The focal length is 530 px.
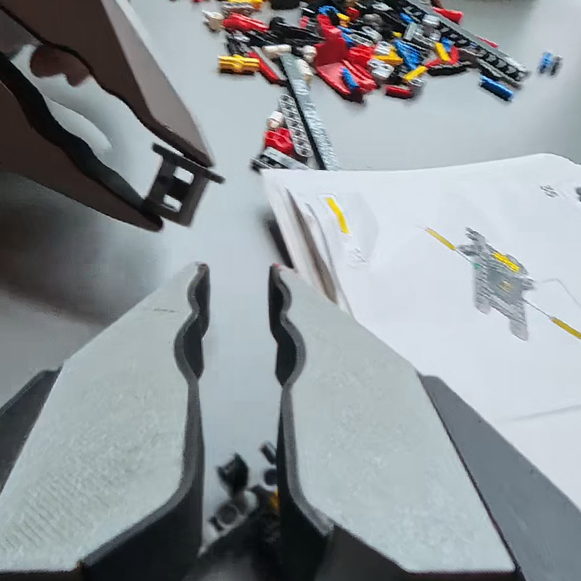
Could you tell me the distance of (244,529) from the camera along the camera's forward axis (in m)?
0.164

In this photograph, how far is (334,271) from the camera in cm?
23.7

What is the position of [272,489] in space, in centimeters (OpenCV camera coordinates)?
(-0.6, 6.2, 16.0)

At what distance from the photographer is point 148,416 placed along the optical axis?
83mm

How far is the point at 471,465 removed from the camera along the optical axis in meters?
0.079

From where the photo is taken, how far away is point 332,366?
9.8cm

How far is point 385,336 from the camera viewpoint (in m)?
0.226

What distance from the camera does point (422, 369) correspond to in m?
0.219

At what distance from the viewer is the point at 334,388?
0.093m

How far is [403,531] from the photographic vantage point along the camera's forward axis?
0.068 metres
